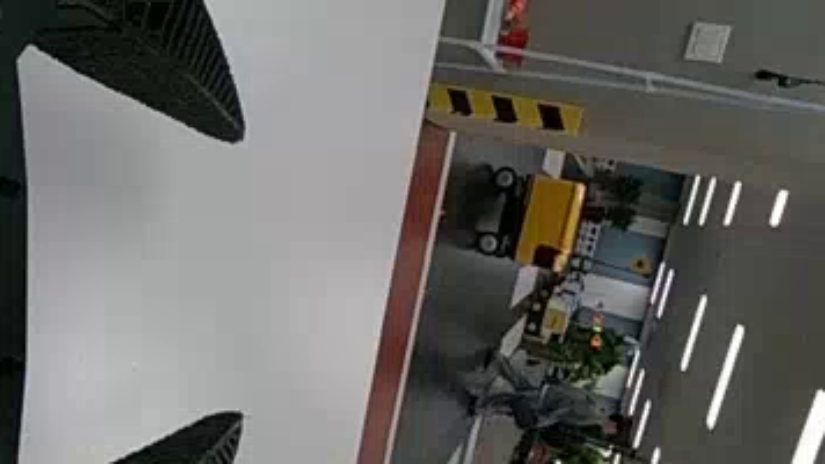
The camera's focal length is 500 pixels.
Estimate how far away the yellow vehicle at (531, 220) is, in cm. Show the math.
True span ≈ 71.9 cm
Endpoints: (521, 263), (542, 174)
Apparent span = sqrt((542 - 521)^2 + (263 - 174)^2) = 91 px
Depth = focal length * true span / apparent span = 500 * 71.9 / 91 = 395.1 cm
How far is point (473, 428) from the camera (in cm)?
601.9
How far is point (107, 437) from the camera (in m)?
0.248
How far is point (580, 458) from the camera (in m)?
9.632
